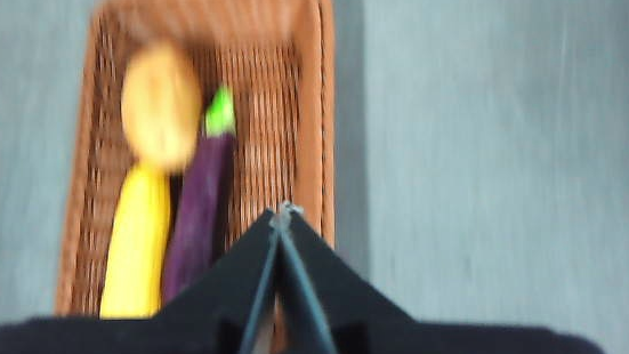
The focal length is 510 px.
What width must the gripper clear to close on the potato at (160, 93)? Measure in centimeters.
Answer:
About 6.0 cm across.
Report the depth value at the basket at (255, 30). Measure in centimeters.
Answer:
Somewhere near 42.8 cm.
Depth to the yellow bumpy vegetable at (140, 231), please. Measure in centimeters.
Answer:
Somewhere near 36.5 cm.
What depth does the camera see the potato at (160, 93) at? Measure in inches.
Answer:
I'd say 14.8 in.
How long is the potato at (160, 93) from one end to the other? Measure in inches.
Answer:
Maybe 3.8 in.
